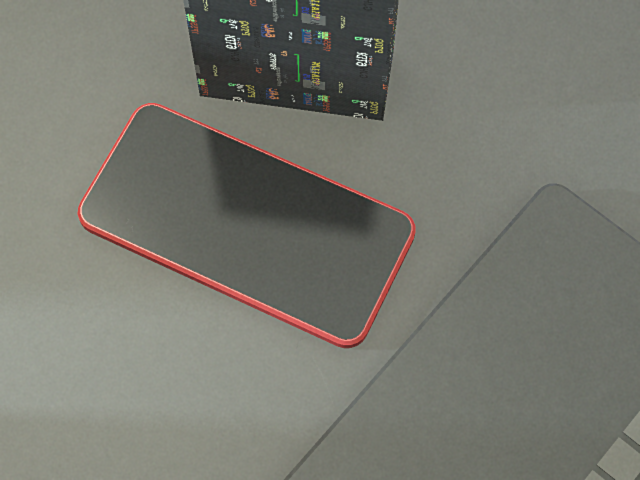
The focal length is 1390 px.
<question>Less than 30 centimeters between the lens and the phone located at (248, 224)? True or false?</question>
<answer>False</answer>
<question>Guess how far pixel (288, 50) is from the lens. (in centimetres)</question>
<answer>About 62.3 centimeters</answer>
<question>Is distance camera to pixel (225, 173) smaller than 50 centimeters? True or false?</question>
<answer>False</answer>
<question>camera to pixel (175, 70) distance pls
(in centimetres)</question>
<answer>About 68.5 centimeters</answer>
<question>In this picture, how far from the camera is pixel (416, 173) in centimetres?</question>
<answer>About 66.5 centimeters</answer>
